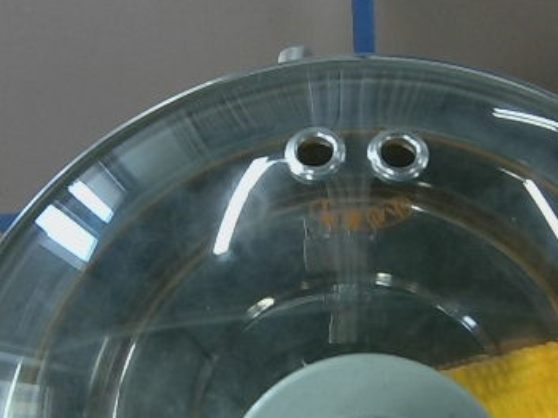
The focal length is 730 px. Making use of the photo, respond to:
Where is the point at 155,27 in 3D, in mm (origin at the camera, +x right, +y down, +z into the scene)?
(-59, -87, 362)

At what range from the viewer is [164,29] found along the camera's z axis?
361mm

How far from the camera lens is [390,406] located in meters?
0.16

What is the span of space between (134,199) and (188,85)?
0.481 feet

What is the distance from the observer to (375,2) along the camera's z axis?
35.5cm

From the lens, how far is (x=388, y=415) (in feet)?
0.51

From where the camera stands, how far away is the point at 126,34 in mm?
363

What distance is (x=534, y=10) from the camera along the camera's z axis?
0.35 m

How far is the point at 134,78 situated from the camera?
359 mm

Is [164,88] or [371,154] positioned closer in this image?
[371,154]

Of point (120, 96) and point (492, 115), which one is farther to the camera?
point (120, 96)

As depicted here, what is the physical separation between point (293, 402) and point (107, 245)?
0.289 ft

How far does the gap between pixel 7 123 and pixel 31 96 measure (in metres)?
0.02

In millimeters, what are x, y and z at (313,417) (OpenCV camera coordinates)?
(8, 45, 156)

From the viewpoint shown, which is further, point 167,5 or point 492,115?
point 167,5

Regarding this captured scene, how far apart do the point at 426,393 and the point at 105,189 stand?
11.1cm

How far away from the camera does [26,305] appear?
0.21 metres

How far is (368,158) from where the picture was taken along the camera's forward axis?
0.737 feet

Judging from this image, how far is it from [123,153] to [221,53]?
0.504 ft

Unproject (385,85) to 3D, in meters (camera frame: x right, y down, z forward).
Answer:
(0.031, -0.036, 0.215)

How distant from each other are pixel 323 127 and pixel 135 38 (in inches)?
6.75
